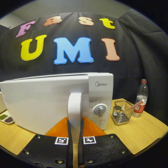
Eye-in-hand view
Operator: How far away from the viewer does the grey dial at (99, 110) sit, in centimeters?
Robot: 19.3 centimeters
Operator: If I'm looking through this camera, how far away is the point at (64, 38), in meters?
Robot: 0.566 meters
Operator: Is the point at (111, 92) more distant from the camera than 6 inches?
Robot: yes
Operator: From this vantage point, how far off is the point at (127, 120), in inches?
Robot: 9.7 inches
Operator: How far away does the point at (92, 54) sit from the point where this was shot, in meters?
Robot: 0.612 meters
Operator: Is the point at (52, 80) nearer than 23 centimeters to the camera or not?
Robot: yes
